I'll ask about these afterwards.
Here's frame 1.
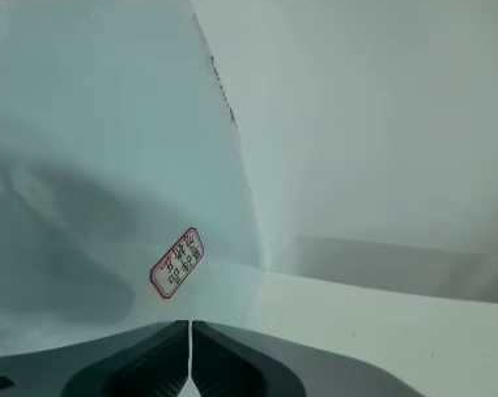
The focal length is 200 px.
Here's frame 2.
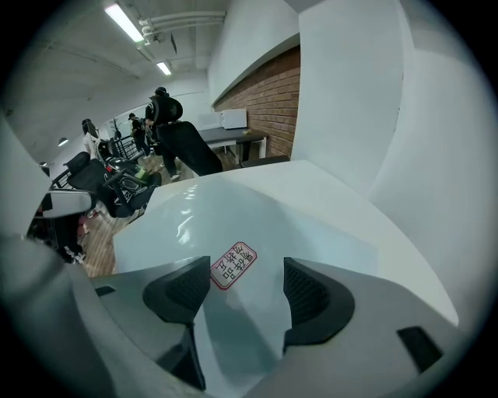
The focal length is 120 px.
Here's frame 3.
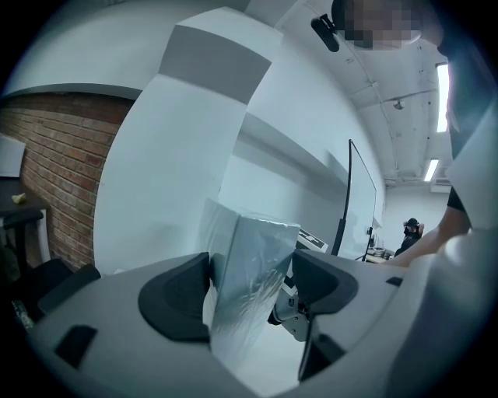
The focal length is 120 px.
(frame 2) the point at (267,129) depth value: 108 cm
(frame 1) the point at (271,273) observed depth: 29 cm
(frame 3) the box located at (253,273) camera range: 6 cm
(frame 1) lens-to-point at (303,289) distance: 26 cm
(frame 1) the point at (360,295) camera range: 23 cm
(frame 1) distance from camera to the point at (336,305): 23 cm
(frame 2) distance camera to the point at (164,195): 30 cm
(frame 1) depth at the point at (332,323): 21 cm
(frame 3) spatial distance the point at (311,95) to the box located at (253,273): 113 cm
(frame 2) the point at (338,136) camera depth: 31 cm
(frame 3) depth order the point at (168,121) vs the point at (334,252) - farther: the point at (334,252)
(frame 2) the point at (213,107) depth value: 384 cm
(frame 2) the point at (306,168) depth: 42 cm
